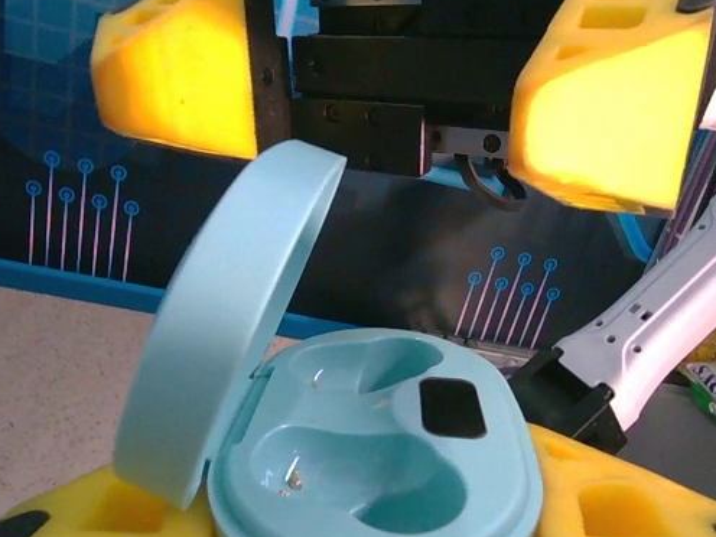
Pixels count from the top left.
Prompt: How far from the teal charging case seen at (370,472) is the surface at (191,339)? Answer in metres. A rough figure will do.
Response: 0.03 metres

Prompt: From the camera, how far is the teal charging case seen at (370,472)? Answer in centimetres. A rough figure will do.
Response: 7 centimetres

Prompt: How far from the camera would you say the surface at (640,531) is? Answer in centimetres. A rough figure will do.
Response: 7 centimetres

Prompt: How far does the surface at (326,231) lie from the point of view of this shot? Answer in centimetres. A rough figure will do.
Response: 68 centimetres

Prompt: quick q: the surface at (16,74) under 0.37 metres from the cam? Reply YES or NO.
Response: NO

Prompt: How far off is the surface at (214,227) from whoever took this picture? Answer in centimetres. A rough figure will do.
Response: 7 centimetres

